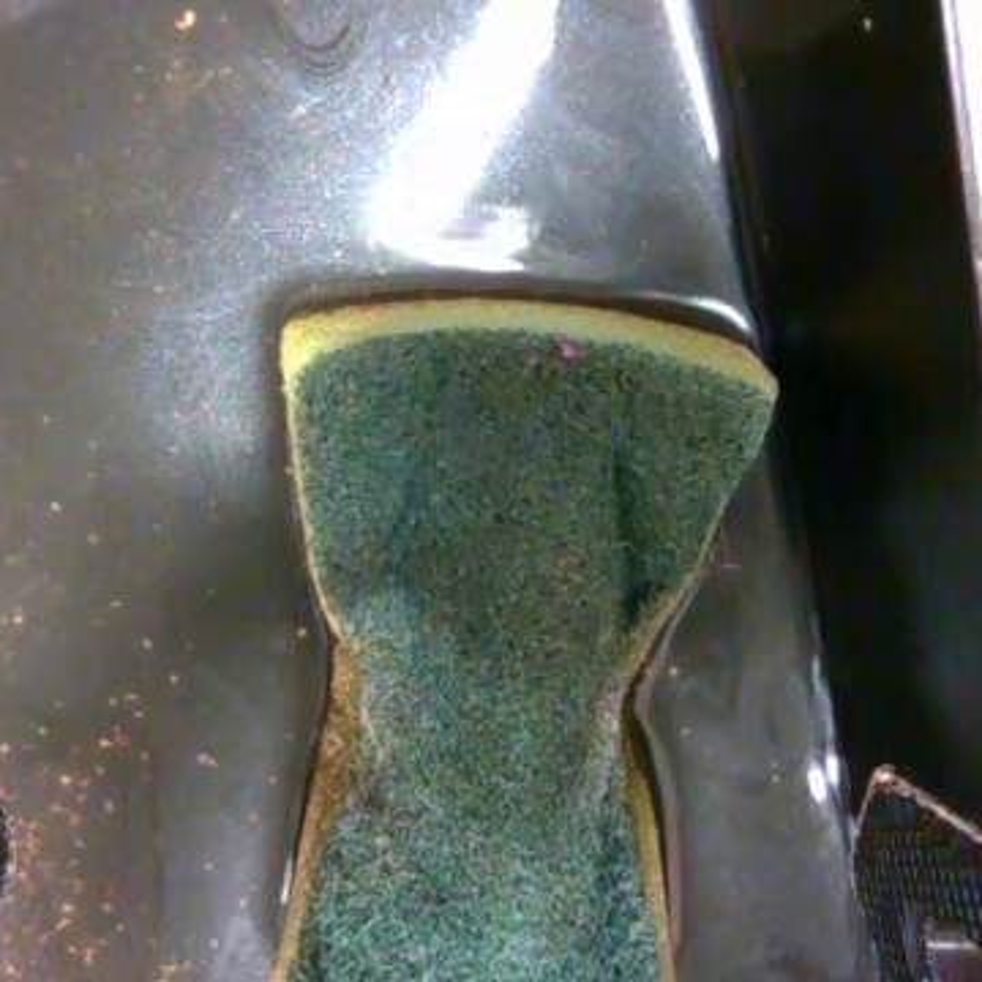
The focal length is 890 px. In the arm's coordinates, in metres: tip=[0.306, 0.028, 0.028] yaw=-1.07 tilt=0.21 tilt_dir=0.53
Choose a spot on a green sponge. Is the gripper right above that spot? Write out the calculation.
Green sponge: pixel (506, 604)
Going straight down, the gripper lands at: (428, 748)
Offset right in the picture: about 0.010 m
Offset up in the picture: about 0.018 m
Picture right, in the arm's axes = (cos(yaw), sin(yaw)) = (cos(-1.07), sin(-1.07)) = (0.480, -0.877)
Picture up, in the arm's axes = (-sin(yaw), cos(yaw)) = (0.877, 0.480)
Move = offset right * picture right + offset up * picture up = 0.010 * (0.480, -0.877) + 0.018 * (0.877, 0.480) = (0.021, 0.000) m
New position = tip + move = (0.306, 0.028) + (0.021, 0.000) = (0.327, 0.028) m
Length of the move = sqrt(0.021^2 + 0.000^2) = 0.021 m
Lined up (within 0.02 m)? 0.021 >= 0.02, so no
